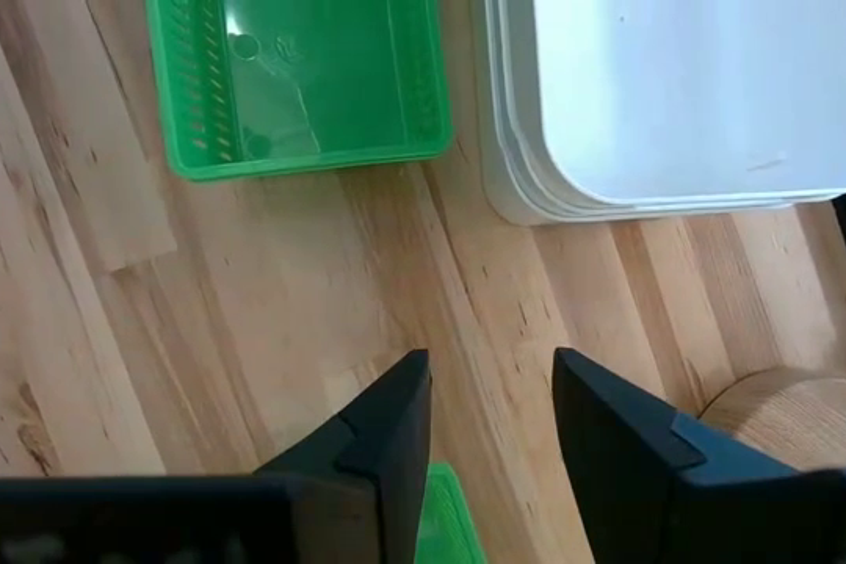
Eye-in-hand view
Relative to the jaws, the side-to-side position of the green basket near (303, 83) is 0.087m to the left.
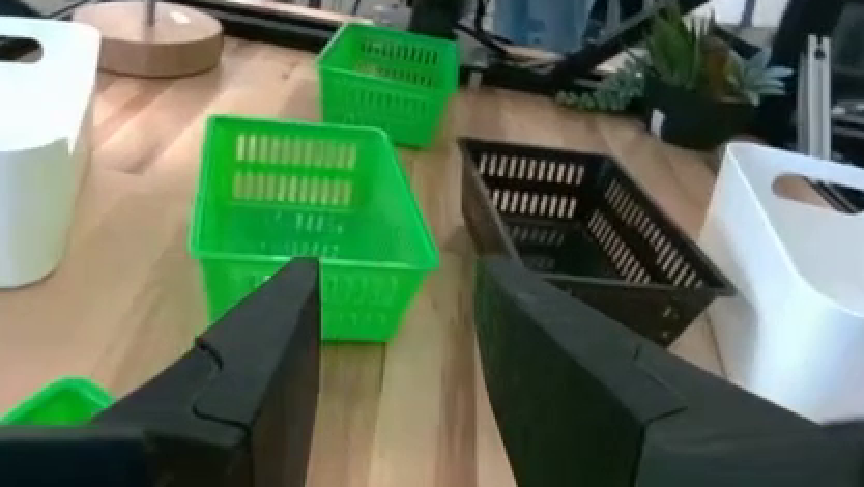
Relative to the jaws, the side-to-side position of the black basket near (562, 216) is 0.141m to the right.
